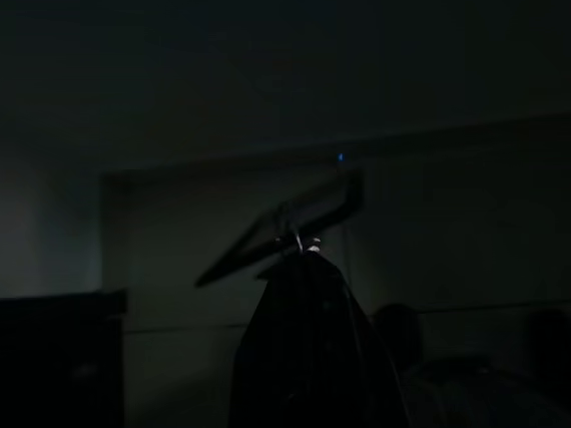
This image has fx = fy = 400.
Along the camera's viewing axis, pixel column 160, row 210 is 0.74 m out.
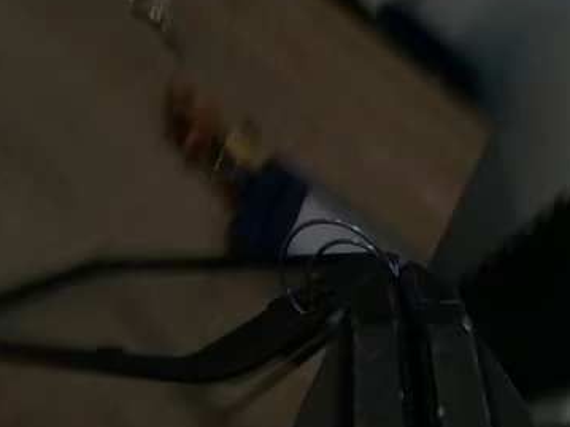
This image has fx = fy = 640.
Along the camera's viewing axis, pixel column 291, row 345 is 0.11 m out.
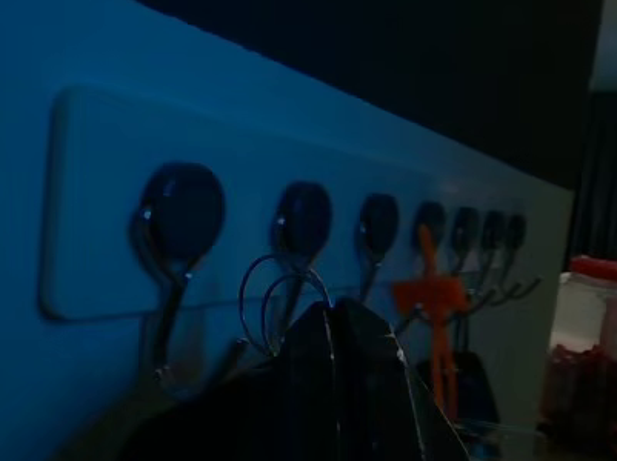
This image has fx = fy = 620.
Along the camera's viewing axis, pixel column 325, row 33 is 0.16 m out.
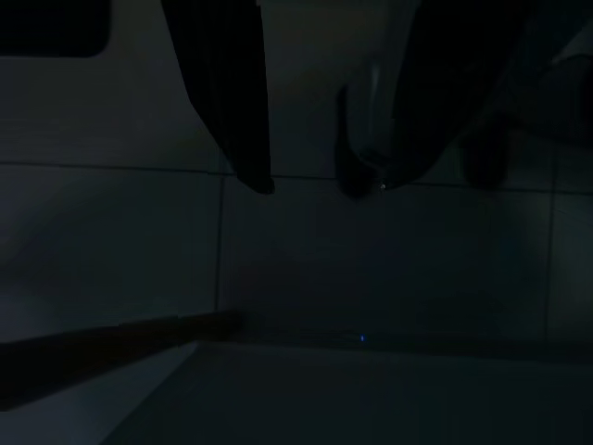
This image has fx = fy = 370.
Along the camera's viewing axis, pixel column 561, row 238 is 0.63 m out.
